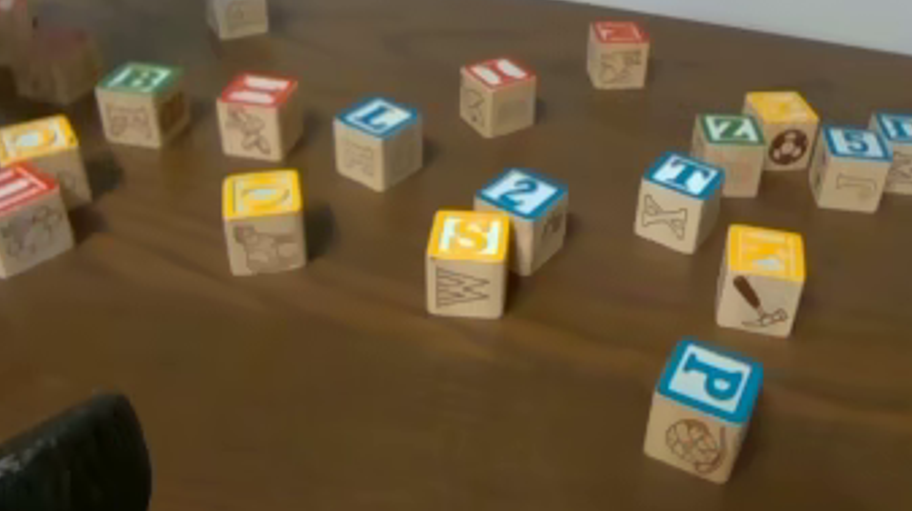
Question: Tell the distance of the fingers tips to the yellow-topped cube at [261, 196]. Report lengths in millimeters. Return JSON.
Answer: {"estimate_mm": 290}

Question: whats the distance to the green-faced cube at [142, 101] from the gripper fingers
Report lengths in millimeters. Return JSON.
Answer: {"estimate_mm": 387}

